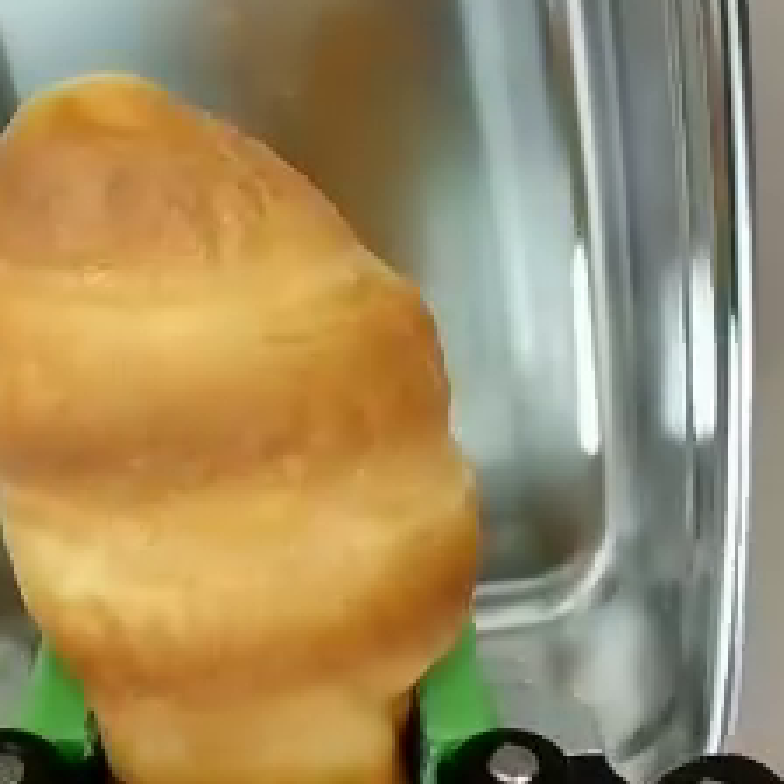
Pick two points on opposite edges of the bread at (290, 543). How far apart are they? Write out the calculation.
Real span ~ 4.2 cm
Endpoints: (29, 606), (474, 499)
Span in the image = sqrt((474 - 29)**2 + (606 - 499)**2) = 458 px
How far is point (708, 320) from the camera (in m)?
0.15
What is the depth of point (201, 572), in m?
0.10
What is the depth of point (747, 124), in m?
0.13
